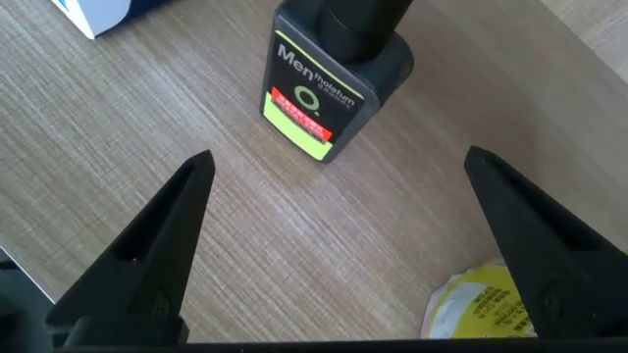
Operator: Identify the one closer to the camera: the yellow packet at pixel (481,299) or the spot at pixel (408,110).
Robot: yellow packet at pixel (481,299)
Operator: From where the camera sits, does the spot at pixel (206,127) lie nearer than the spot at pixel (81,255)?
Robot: no
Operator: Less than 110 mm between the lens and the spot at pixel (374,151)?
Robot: no
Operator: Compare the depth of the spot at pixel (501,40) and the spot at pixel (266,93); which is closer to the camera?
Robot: spot at pixel (266,93)
